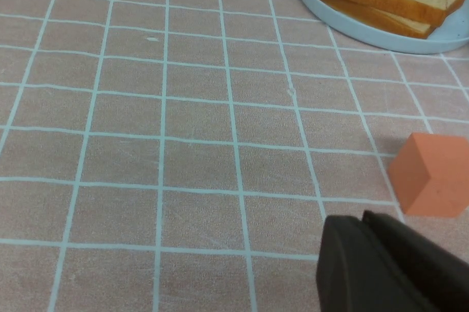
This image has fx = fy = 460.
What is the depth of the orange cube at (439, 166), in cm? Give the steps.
Actual span ≈ 5.1 cm
Opposite edges: (435, 216), (442, 134)
Span in pixels = √((442 - 435)² + (216 - 134)²) = 82 px
Depth = focal length × actual span / span in pixels = 460 × 5.1 / 82 = 28.6 cm
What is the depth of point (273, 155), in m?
0.32
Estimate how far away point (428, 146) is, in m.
0.28
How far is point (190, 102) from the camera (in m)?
0.34
